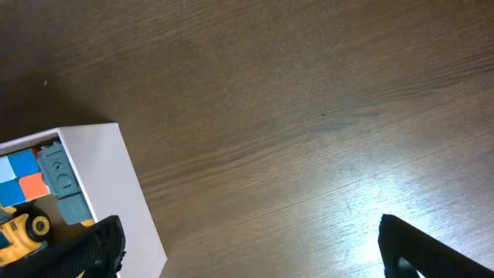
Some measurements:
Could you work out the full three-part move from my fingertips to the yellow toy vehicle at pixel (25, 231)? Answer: left by 24.2 centimetres, down by 13.5 centimetres, forward by 13.2 centimetres
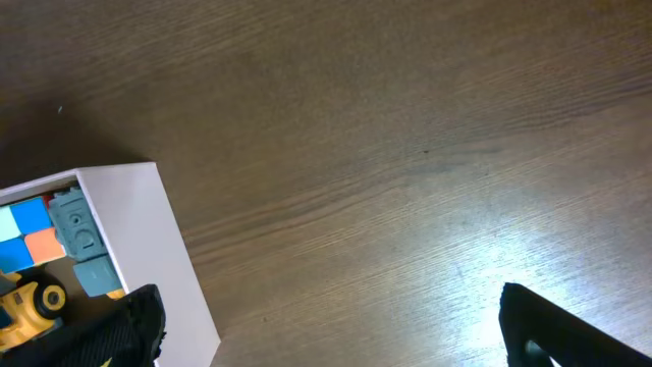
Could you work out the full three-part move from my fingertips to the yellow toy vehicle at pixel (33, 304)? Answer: left by 24.3 centimetres, down by 13.5 centimetres, forward by 13.3 centimetres
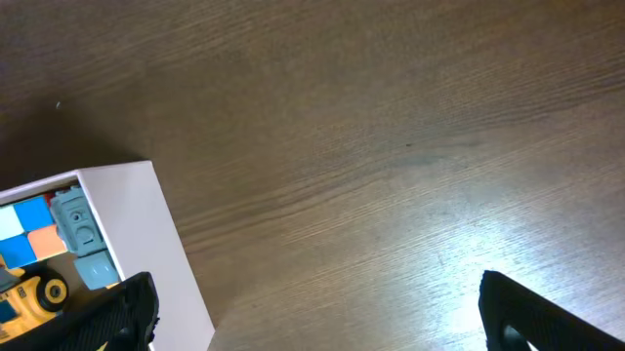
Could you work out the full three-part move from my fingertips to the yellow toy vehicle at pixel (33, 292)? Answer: left by 24.2 centimetres, down by 13.7 centimetres, forward by 13.3 centimetres
